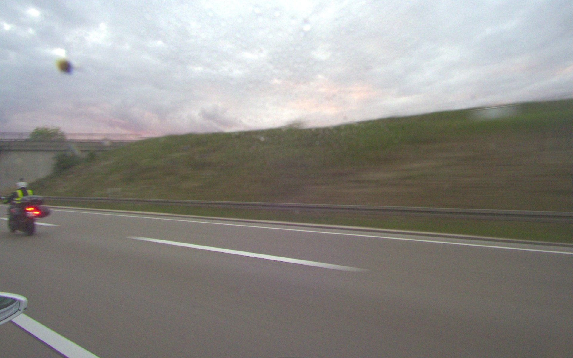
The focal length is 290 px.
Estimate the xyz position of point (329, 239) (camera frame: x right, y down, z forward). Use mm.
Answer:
(1188, 1488, 8239)

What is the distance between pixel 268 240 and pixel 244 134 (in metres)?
20.5

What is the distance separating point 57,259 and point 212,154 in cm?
2000

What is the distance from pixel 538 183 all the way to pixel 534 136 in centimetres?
402

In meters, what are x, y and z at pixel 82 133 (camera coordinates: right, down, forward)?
(-28.32, -6.83, 40.53)

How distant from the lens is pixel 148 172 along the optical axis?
26.8 metres

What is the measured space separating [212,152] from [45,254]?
20.0 metres

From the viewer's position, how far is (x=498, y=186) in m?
12.2

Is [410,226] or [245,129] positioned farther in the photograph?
[245,129]

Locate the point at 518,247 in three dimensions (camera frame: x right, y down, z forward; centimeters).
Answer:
(562, 148, 710)

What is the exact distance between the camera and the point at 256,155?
22257 millimetres

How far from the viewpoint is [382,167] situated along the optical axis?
16.1 meters

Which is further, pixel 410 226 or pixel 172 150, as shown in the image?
pixel 172 150

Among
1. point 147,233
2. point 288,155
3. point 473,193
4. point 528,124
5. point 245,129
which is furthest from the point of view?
point 245,129

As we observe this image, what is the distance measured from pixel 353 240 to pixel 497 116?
17.3m

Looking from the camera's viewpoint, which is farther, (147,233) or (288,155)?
(288,155)

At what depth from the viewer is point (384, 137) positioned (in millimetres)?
17908

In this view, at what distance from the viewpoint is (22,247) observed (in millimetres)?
7187

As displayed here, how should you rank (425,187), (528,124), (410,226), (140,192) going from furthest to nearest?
(140,192) → (528,124) → (425,187) → (410,226)

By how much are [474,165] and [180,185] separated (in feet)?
62.8

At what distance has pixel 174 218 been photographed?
13585 mm

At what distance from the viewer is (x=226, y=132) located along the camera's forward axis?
3044cm

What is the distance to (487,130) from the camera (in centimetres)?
1581
